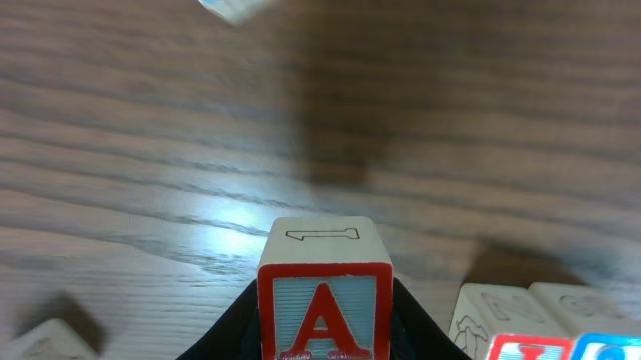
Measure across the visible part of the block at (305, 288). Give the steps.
Actual size ≈ 3.0 cm
Endpoints: (258, 288), (391, 288)
Size in the image = 391 - 258 = 133 px
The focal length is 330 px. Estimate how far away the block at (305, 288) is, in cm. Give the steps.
Depth = focal length × actual size / size in the image = 330 × 3.0 / 133 = 7.4 cm
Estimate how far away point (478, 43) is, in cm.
11.4
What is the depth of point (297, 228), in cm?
9.0
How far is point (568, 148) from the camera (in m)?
0.125
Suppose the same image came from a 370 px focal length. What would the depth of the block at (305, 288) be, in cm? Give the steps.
Depth = focal length × actual size / size in the image = 370 × 3.0 / 133 = 8.3 cm
